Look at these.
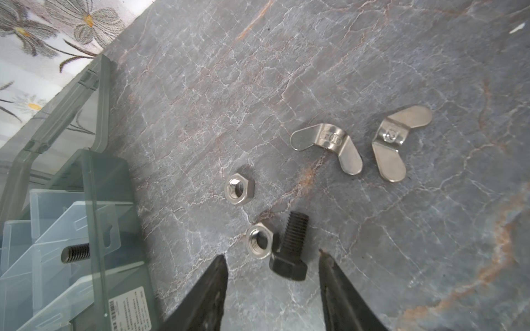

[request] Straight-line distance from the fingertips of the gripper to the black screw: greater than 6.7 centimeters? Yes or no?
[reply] no
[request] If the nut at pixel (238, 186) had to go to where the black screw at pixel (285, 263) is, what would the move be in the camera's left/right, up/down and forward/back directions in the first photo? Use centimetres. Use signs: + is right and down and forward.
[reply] +4.0, +4.0, -5.2
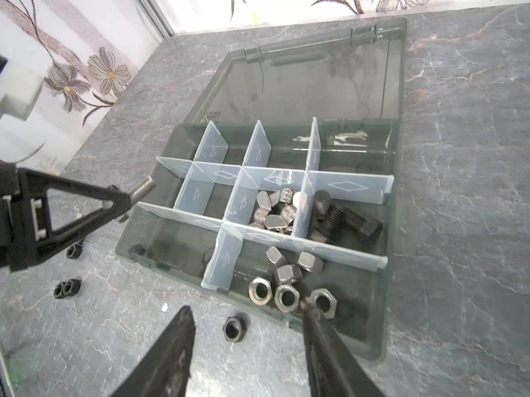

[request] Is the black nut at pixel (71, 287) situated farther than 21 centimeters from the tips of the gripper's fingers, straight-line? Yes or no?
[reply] yes
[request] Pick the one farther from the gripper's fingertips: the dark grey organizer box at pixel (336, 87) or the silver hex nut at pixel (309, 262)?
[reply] dark grey organizer box
